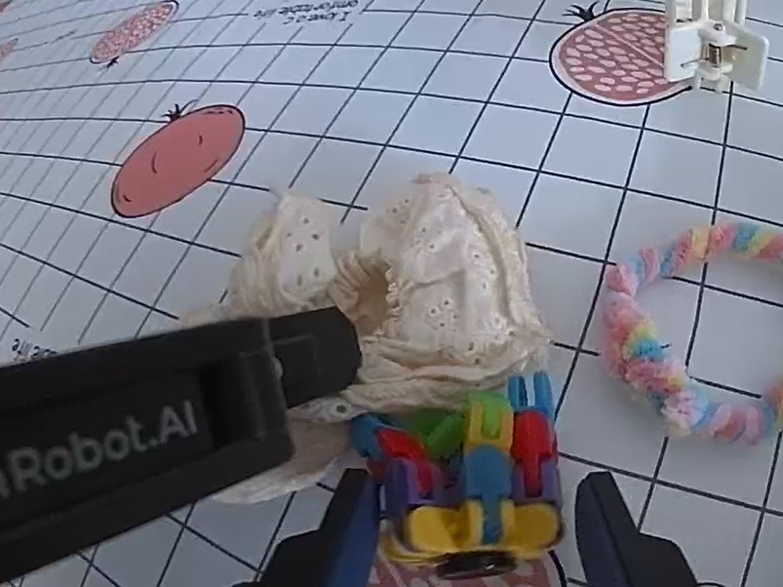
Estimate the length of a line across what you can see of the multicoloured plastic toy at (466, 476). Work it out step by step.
Actual size ≈ 3.5 cm
Edge pixels: (449, 409), (492, 572)
Size in the image = sqrt((492 - 449)^2 + (572 - 409)^2) = 169 px
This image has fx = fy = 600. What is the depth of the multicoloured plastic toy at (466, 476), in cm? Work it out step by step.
Depth = focal length * actual size / size in the image = 600 * 3.5 / 169 = 12.4 cm
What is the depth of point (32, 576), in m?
0.152
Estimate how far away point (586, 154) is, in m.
0.193
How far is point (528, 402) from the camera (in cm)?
12.8
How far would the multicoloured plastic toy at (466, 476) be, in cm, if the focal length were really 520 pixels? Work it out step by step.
Depth = focal length * actual size / size in the image = 520 * 3.5 / 169 = 10.8 cm
